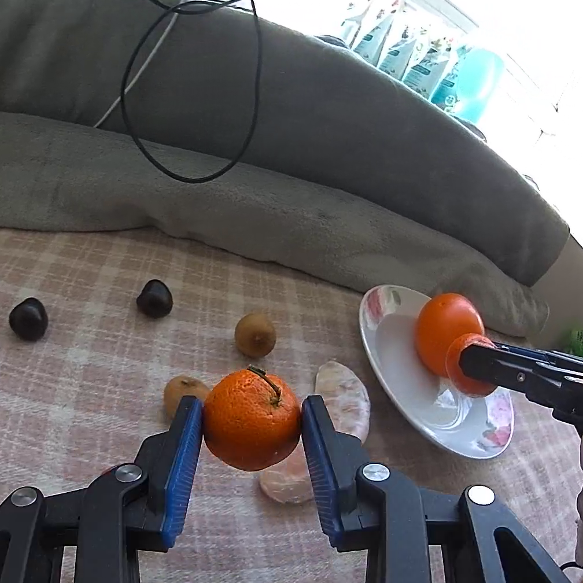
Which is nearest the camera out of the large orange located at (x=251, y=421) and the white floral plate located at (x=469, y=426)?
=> the large orange
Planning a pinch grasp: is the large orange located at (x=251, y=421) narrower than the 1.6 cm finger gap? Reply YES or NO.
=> NO
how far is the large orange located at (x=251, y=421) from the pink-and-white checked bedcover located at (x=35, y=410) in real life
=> 12.1 cm
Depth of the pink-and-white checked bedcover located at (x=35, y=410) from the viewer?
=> 15.4 cm
